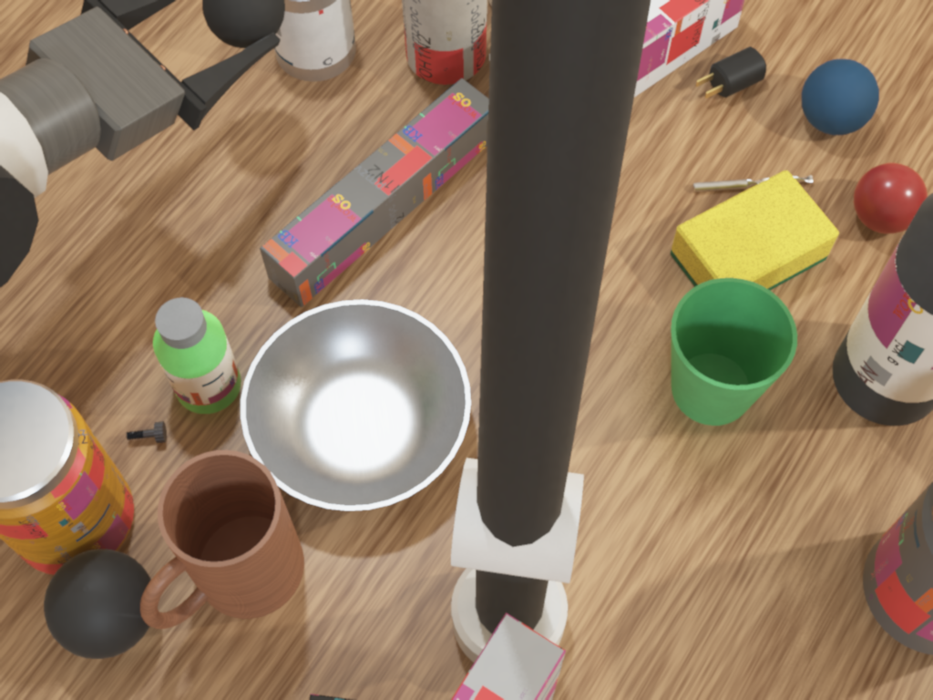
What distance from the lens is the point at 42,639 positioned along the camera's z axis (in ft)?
2.679

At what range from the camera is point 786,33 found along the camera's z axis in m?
1.029

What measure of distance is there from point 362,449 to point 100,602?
19.9 cm

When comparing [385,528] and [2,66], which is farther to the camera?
[2,66]

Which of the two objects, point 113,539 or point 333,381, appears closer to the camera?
point 113,539

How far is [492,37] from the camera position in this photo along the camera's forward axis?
348mm

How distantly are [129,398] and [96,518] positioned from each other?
0.127 metres

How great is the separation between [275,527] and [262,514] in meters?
0.115

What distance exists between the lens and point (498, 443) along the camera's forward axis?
0.532 meters

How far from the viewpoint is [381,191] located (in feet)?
2.994

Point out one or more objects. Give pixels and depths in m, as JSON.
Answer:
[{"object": "ball", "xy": [97, 603], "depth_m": 0.761}]

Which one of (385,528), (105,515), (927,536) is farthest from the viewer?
(385,528)

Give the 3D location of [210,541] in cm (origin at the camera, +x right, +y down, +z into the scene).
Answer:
(-16.8, 12.6, 84.0)

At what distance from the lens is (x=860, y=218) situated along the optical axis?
0.931m

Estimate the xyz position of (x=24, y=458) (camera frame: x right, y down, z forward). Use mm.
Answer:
(-249, 61, 722)

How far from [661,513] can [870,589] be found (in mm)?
139

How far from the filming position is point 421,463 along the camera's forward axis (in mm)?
852

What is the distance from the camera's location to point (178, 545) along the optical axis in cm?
76.5
